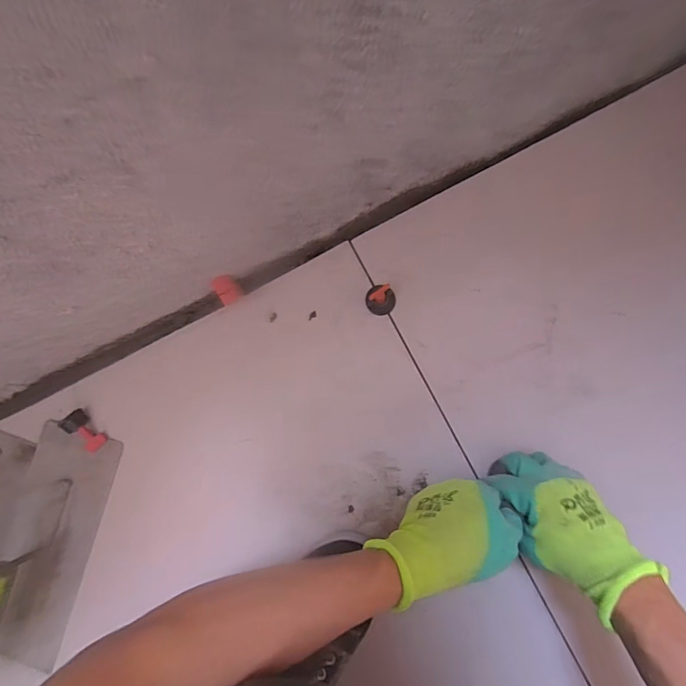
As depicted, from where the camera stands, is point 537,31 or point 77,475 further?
point 77,475

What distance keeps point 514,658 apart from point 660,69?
663mm

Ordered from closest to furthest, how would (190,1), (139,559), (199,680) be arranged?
1. (190,1)
2. (199,680)
3. (139,559)

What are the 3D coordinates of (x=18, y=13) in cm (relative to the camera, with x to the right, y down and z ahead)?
(-13.0, -13.2, 17.1)

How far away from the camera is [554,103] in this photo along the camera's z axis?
1.439 feet

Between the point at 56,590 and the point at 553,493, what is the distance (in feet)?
1.84

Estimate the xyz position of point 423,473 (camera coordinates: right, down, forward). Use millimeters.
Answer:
(89, 145, 468)

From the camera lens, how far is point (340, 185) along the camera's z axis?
1.299 ft

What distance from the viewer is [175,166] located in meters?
0.28

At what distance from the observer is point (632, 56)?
1.409 ft

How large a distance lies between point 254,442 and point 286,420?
0.149 ft

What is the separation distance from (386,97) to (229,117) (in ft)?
0.39

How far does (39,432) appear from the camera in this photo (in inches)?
20.21

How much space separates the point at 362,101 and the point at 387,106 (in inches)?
1.18

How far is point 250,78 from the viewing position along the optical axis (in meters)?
0.25

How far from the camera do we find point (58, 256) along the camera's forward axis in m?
0.31

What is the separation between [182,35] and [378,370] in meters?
0.35

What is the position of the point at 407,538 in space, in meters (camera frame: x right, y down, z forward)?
(0.051, 0.155, 0.331)

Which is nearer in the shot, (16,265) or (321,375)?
(16,265)

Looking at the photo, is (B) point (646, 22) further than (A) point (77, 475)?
No

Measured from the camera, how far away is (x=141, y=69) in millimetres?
213

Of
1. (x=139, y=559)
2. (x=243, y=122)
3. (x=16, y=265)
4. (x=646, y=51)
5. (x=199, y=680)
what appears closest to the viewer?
(x=199, y=680)

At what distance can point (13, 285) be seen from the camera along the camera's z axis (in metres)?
0.32
